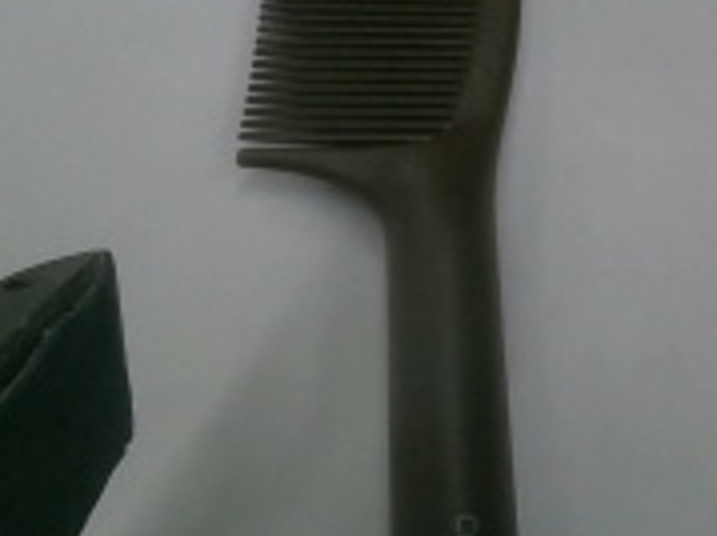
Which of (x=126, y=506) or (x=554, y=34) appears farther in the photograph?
(x=554, y=34)

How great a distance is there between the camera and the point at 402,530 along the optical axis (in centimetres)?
13.1

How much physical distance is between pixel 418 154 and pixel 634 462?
0.066 metres

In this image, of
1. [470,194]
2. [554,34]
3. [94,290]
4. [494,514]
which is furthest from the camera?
[554,34]

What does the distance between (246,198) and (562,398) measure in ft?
0.220

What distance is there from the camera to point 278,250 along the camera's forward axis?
0.516 ft

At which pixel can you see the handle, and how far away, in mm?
(454, 434), 134 mm

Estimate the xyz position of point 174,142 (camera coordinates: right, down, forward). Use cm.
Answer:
(-3.4, -2.3, 16.3)

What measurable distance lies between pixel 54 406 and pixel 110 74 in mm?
102

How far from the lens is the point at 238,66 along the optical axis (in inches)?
6.69

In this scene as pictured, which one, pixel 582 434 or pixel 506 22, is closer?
pixel 582 434

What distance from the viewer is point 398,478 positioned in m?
0.135

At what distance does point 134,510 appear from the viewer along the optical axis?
140 millimetres

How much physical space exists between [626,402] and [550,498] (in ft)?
0.073

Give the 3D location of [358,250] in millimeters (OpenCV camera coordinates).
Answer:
(0, -3, 159)

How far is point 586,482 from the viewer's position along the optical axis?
0.482ft

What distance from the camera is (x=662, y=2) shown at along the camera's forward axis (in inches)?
7.27

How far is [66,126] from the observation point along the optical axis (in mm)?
163
